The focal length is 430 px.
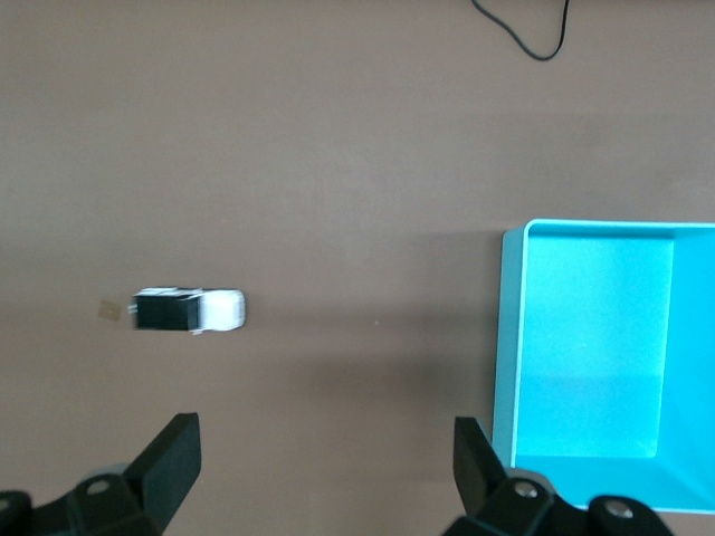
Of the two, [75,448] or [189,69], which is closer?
[189,69]

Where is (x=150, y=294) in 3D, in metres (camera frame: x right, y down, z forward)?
(-0.249, 0.029, 0.510)

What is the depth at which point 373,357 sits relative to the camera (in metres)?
0.572

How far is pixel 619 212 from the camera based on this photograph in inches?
21.81

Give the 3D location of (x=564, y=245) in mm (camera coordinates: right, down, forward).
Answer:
(264, -32, 557)

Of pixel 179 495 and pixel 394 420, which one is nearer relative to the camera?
pixel 179 495

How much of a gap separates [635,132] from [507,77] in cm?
17.7

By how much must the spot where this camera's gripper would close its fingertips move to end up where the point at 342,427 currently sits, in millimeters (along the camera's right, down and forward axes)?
(-13, 152, 416)

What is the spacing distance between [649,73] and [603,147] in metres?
0.107

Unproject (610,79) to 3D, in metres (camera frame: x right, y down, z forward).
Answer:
(0.317, -0.241, 0.542)

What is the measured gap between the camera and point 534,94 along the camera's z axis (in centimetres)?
54.5

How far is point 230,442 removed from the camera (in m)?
0.584

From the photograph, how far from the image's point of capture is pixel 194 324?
0.494 m

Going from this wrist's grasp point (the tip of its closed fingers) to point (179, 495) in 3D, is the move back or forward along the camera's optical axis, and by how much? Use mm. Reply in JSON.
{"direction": "back", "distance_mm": 31}

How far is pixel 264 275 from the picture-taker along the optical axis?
567mm

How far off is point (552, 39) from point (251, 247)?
0.464 meters

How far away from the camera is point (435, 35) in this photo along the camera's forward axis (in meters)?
0.541

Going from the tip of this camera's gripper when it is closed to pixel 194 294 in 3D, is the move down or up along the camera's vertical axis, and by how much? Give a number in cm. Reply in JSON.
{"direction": "up", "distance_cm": 3.0}

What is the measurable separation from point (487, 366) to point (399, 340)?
12.2 cm

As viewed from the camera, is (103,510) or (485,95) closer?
(103,510)

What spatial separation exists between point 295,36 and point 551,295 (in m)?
0.467

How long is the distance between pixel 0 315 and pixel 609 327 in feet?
2.661

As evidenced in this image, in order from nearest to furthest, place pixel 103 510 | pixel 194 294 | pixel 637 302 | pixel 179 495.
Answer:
pixel 103 510 → pixel 179 495 → pixel 194 294 → pixel 637 302

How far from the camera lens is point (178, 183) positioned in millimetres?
560

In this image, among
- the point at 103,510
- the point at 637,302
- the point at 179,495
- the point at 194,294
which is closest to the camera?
the point at 103,510

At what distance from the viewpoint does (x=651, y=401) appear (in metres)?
0.570

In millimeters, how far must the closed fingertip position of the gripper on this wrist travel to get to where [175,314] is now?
373
